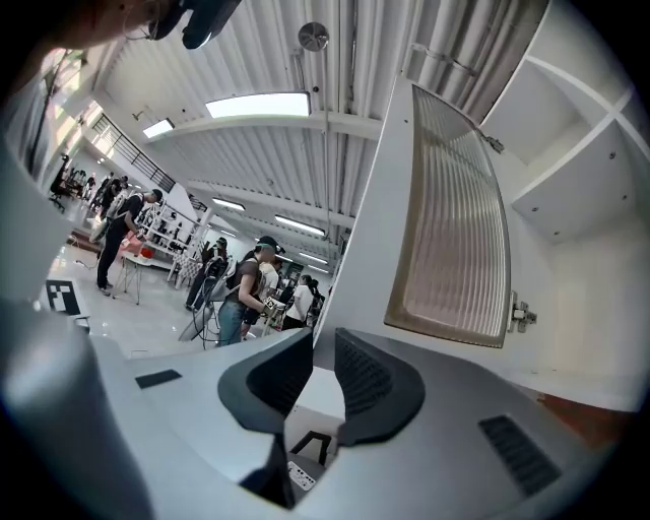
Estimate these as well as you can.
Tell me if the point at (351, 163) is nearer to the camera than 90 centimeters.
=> Nope
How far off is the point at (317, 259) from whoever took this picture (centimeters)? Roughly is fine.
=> About 451 centimeters
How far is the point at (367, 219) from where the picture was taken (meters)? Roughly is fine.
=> About 0.12 meters
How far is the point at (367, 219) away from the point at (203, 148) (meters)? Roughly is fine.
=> About 3.70 meters
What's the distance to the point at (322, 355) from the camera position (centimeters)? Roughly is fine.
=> About 10 centimeters
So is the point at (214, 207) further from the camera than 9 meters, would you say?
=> Nope
